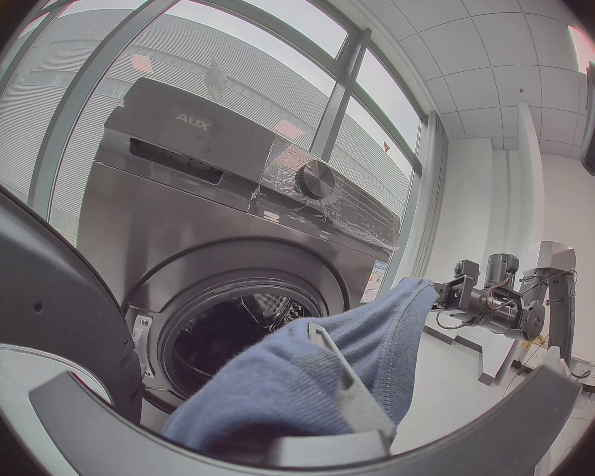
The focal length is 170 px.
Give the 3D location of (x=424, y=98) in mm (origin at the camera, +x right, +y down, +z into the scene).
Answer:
(1643, -1812, 1510)

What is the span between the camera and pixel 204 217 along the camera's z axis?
0.20 metres

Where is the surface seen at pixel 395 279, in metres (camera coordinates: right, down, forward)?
(1.090, 0.471, 1.745)

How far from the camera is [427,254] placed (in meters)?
1.90

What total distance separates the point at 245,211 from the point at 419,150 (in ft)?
8.47

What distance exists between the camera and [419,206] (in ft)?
5.61

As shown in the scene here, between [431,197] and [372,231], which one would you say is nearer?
[372,231]

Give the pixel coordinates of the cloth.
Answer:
(295, 379)

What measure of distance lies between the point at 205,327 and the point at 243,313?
0.14 metres

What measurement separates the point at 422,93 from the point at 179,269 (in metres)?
2.83

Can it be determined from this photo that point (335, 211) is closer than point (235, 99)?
Yes

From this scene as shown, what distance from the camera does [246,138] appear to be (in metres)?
0.20

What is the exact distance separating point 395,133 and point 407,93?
753 millimetres

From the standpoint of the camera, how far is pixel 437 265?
1911 millimetres

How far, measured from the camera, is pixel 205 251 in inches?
8.23

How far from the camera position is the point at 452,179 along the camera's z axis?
1.88m

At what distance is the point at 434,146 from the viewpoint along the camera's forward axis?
164.5 cm
